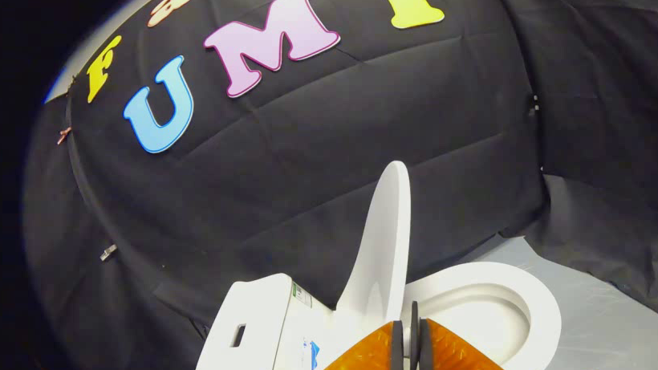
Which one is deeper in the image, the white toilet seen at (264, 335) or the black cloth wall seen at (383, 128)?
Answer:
The black cloth wall
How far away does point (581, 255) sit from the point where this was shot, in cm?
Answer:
65 cm
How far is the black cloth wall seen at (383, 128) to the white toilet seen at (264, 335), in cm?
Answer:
70 cm
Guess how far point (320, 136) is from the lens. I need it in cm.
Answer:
78 cm
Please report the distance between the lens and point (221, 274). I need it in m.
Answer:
1.00 m
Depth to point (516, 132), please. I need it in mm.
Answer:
750 mm
